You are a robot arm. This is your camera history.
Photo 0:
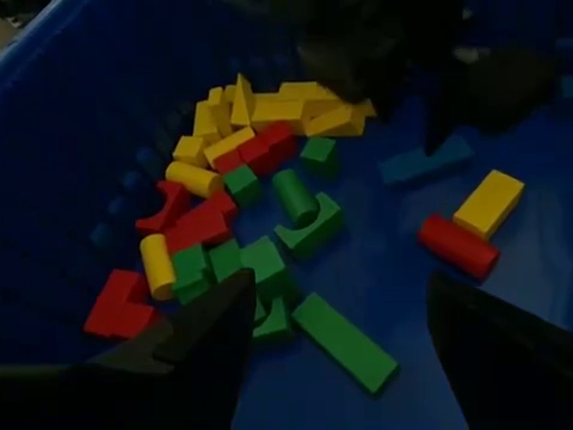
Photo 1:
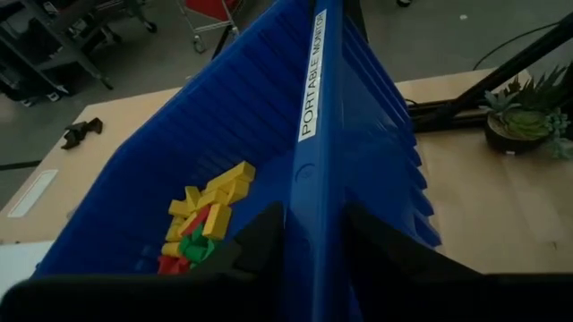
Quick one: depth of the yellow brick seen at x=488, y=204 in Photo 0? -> Approx. 12.5 inches.
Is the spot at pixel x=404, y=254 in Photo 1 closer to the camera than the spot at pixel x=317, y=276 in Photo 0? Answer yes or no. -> Yes.
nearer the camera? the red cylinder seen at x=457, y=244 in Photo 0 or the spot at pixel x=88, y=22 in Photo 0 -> The red cylinder seen at x=457, y=244 in Photo 0.
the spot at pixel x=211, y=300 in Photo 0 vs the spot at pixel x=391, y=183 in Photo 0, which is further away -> The spot at pixel x=391, y=183 in Photo 0.
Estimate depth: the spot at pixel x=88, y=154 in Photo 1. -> Approx. 40.6 inches.
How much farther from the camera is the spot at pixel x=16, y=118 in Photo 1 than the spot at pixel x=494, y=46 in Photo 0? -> 115.3 inches.
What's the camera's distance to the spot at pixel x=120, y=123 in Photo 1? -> Approx. 43.7 inches.
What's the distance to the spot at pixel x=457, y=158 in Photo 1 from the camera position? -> Approx. 23.1 inches.
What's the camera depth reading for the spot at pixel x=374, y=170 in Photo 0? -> Approx. 16.0 inches.
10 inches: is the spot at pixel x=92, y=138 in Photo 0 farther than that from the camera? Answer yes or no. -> Yes.
